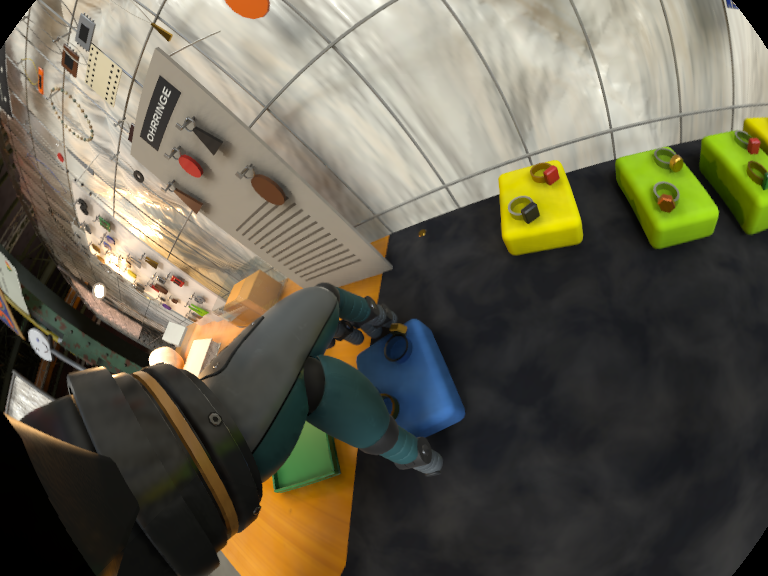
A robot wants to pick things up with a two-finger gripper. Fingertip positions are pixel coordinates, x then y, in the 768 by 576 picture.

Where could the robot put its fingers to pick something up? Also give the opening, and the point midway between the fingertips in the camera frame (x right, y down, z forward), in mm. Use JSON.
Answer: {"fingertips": [[494, 218], [585, 198]], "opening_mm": 86, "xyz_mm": [133, -69, 201]}

